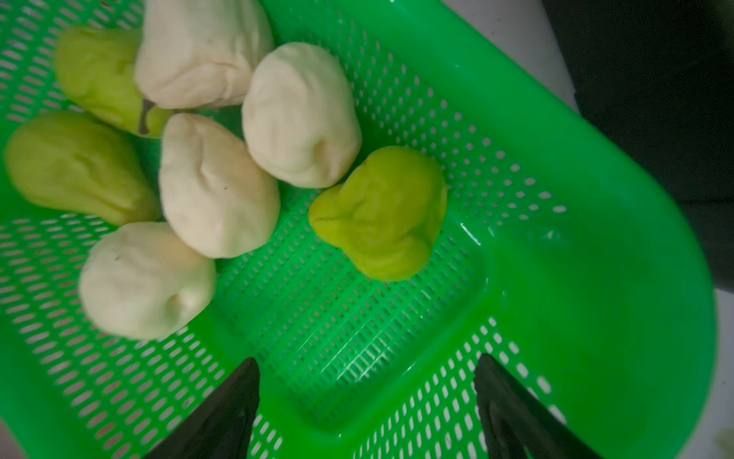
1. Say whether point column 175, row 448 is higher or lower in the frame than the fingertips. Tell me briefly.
Point column 175, row 448 is lower in the frame.
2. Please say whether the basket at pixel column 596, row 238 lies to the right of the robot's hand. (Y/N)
Y
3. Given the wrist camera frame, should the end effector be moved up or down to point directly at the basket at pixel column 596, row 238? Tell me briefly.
Should be up.
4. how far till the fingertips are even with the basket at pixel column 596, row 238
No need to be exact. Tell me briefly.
Approximately 16 mm.
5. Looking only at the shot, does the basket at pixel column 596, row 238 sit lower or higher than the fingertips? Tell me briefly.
The basket at pixel column 596, row 238 is higher in the shot.
